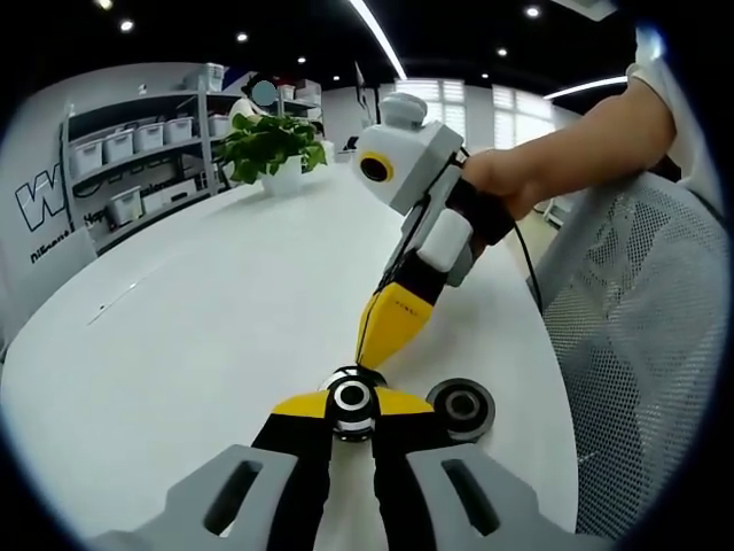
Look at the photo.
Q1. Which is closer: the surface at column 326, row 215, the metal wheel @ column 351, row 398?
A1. metal wheel @ column 351, row 398

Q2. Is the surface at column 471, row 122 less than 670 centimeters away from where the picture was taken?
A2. Yep.

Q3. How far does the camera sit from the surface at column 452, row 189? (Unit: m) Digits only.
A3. 0.130

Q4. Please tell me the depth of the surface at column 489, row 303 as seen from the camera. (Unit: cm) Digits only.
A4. 21.3

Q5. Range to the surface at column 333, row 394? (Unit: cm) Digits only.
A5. 12.5

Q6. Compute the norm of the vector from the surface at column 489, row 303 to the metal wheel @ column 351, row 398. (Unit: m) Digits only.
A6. 0.164

